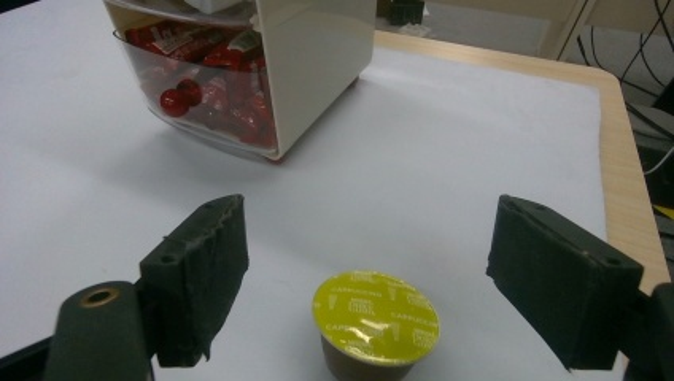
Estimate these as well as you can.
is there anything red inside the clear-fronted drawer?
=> Yes, there are red items in the drawer.
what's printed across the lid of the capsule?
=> Repeated white lettering and small cup icons
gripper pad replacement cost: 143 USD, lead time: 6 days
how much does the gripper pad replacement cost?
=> The gripper pad replacement costs 143 USD.
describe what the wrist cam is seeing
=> A coffee capsule with a yellow-green lid sits on a white-covered table between two dark gripper fingers, with a white drawer unit holding red packets behind it.
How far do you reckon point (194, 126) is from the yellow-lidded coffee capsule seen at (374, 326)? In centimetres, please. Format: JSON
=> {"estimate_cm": 18.4}
